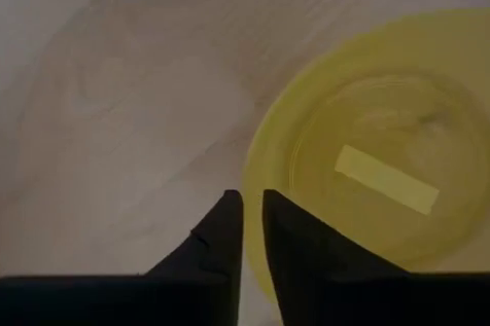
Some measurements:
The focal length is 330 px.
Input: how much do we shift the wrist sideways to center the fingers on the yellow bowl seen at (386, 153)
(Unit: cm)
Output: Close to 6.0cm right.
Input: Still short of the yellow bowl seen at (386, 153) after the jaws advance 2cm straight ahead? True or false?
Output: True
